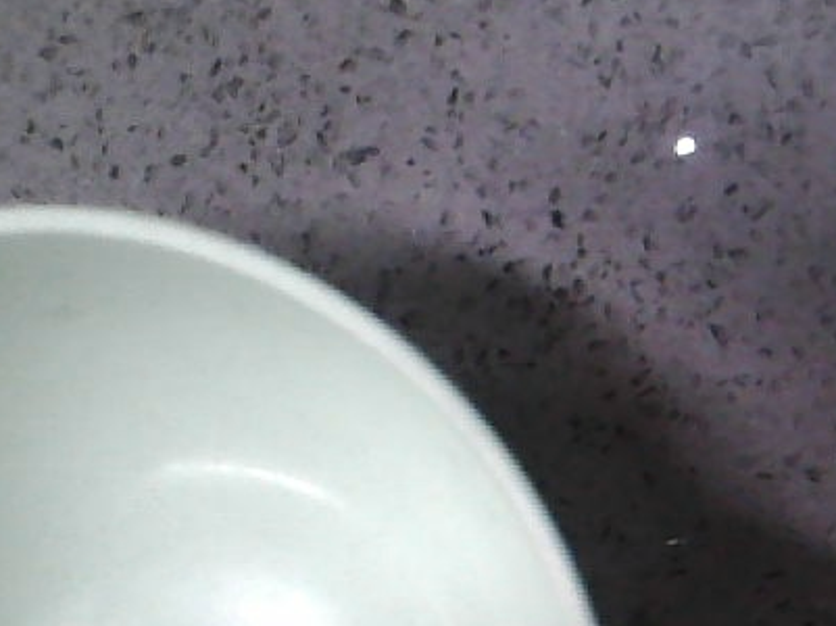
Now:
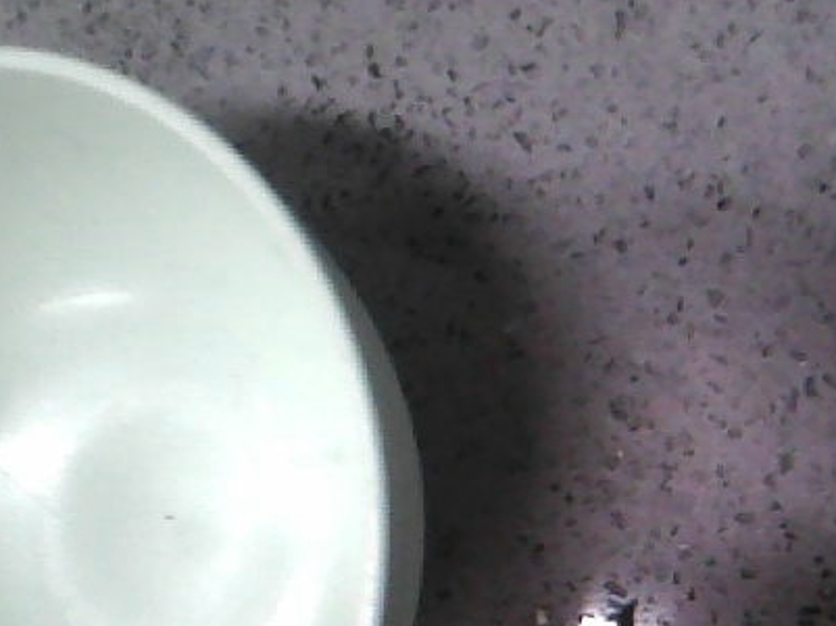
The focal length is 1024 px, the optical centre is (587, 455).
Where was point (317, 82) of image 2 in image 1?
[488, 218]
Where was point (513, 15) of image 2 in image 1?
[728, 190]
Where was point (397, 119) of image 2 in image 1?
[576, 281]
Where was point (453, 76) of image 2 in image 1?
[649, 245]
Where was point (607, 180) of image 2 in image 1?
[810, 399]
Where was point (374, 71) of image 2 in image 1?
[556, 220]
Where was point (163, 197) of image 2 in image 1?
[344, 391]
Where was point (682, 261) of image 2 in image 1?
out of view
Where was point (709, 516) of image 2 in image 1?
out of view
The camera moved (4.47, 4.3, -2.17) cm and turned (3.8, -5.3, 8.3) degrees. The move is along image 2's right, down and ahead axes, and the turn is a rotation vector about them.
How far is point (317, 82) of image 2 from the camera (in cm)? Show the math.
Same point in image 1: (488, 218)
Lens distortion: small
Corrected for the turn = (488, 218) rotated by (-3.8, 5.3, -8.3) degrees = (556, 299)
Parallax in x = 556 - 317 = 239 px
Pixels from centre = 556 - 587 = -31 px
Depth = (focal length · move right - pixels from centre · move ahead) / parallax = (1024 · 4.47 - (-31) · (-2.17)) / 239 = (4577.28 - 67.27) / 239 = 4510.01 / 239 = 18.9 cm
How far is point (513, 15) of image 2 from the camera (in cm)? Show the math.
Same point in image 1: (728, 190)
Lens distortion: small
Corrected for the turn = (728, 190) rotated by (-3.8, 5.3, -8.3) degrees = (788, 233)
Parallax in x = 788 - 513 = 275 px
Pixels from centre = 788 - 587 = 201 px
Depth = (focal length · move right - pixels from centre · move ahead) / parallax = (1024 · 4.47 - 201 · (-2.17)) / 275 = (4577.28 - (-436.17)) / 275 = 5013.45 / 275 = 18.2 cm
